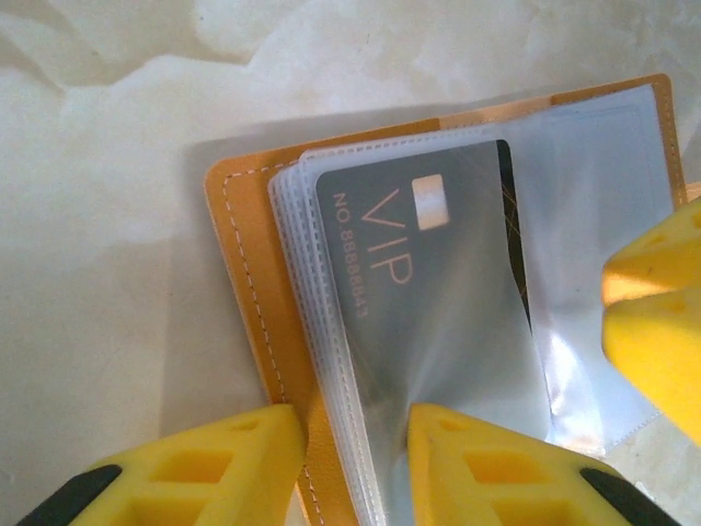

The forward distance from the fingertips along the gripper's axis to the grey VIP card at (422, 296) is 1.1 cm.
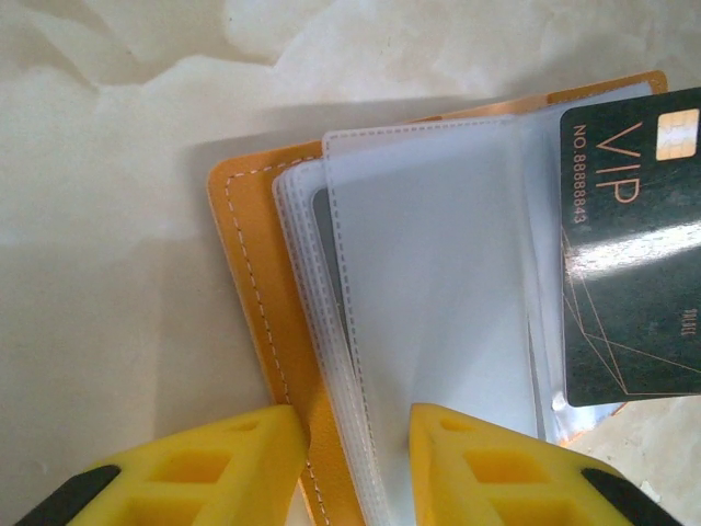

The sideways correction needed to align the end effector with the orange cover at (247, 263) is 1.9 cm to the left.
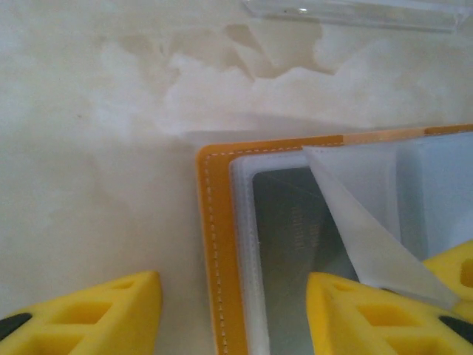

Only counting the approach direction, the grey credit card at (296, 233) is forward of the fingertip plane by 1.1 cm.
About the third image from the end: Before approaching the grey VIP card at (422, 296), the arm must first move 1.6 cm to the right and 2.6 cm up.
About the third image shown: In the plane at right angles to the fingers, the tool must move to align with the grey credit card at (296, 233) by 2.1 cm to the right and 1.3 cm up.
